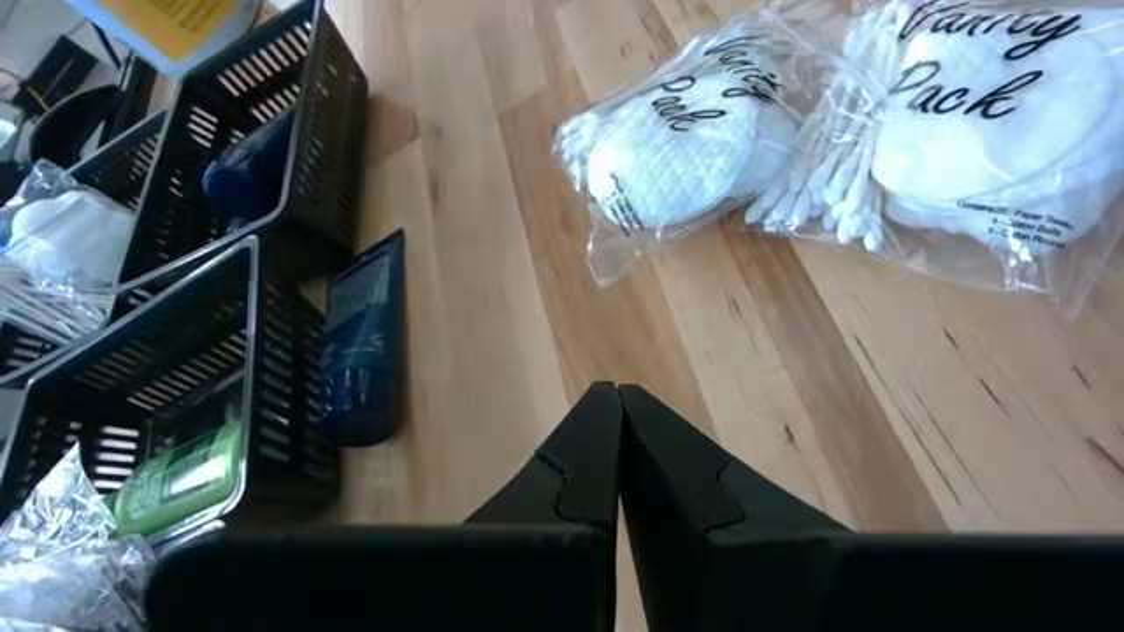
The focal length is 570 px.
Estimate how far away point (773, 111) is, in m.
0.18
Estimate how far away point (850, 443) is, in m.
0.15
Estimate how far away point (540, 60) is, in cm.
28.0
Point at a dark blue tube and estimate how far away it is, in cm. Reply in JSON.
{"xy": [364, 330], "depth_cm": 23.0}
